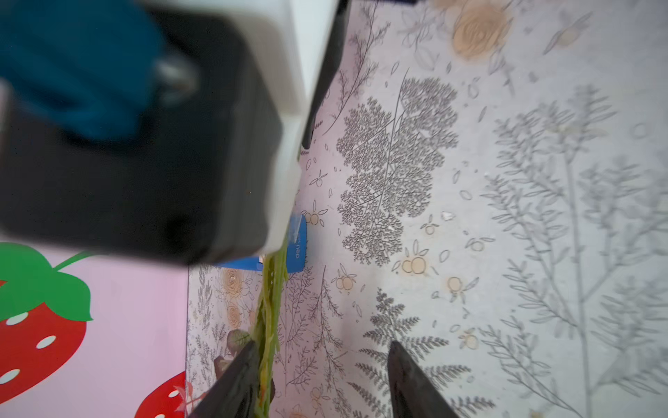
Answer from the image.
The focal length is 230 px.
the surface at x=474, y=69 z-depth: 0.139 metres.
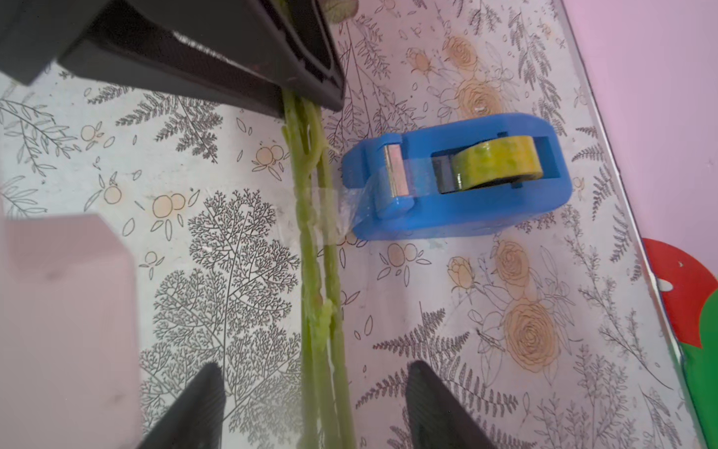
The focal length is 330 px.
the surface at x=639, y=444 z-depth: 0.248 metres.
